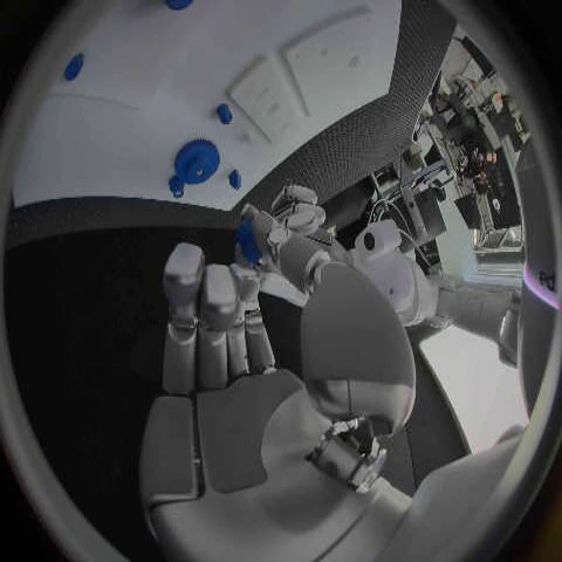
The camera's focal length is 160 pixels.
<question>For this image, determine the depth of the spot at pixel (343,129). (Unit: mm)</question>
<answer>244 mm.</answer>
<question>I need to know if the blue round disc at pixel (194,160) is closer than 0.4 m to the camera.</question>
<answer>Yes.</answer>
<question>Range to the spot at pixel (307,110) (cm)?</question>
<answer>17.6 cm.</answer>
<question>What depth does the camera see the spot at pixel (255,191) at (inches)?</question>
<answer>13.4 in.</answer>
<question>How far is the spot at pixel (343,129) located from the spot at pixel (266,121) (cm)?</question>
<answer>18.2 cm.</answer>
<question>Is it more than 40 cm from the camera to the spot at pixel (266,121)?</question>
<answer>No.</answer>
